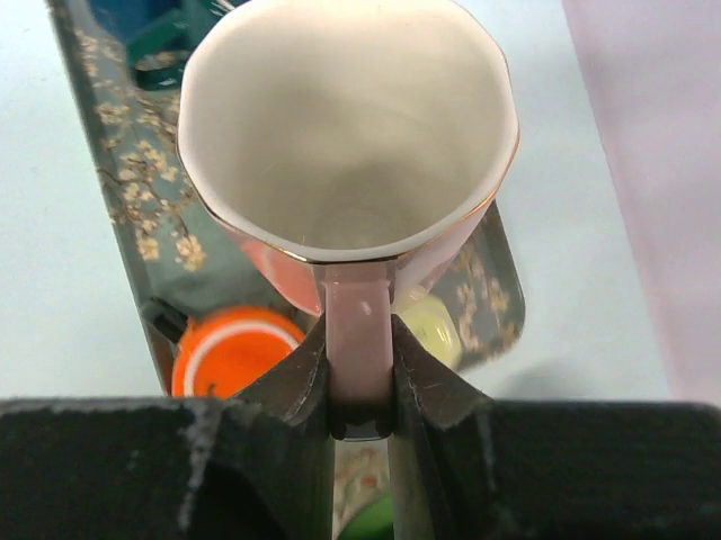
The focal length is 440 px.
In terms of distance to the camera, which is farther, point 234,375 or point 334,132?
point 234,375

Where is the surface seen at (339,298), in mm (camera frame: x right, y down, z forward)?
(-6, 6, 107)

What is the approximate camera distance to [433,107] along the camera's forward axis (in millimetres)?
136

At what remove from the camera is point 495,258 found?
0.412 metres

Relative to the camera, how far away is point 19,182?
0.979 feet

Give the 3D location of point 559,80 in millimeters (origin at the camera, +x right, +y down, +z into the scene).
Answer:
(207, -206, 466)

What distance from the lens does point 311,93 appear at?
0.461 ft

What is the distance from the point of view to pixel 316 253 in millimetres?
99

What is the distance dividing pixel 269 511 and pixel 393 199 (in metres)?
0.139

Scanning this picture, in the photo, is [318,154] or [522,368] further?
[522,368]

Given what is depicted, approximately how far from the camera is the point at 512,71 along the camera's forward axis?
1.464ft

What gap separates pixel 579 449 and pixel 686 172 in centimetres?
48.4

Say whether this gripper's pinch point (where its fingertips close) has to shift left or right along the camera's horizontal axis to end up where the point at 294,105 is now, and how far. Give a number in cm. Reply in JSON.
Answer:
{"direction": "left", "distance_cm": 2.2}

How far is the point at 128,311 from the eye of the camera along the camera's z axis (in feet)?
1.023

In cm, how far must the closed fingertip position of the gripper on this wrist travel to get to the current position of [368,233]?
4.7

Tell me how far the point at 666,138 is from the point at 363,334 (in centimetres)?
44.9

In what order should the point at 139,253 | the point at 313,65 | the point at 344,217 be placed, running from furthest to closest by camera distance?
the point at 139,253
the point at 344,217
the point at 313,65

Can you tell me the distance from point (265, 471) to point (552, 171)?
18.52 inches

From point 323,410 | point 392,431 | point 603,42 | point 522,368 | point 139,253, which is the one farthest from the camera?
point 603,42

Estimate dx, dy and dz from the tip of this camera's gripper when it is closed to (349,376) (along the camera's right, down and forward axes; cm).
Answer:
(-0.2, 0.7, -4.8)

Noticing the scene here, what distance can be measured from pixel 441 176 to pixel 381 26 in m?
0.049

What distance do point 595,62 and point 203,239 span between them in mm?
438

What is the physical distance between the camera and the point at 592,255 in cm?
45.7

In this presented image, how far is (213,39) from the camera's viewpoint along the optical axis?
11.1 centimetres

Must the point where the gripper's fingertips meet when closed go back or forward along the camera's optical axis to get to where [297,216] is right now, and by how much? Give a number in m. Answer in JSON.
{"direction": "forward", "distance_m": 0.023}

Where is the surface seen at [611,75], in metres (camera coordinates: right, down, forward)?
(0.255, -0.204, 0.452)

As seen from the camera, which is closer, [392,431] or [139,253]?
[392,431]
